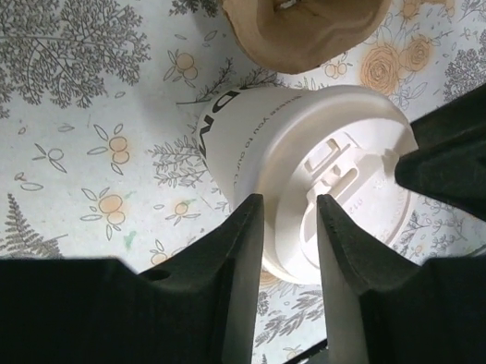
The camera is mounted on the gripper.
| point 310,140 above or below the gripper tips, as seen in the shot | Above. |
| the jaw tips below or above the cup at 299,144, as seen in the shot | Below. |
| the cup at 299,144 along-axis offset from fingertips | 1.5 cm. |
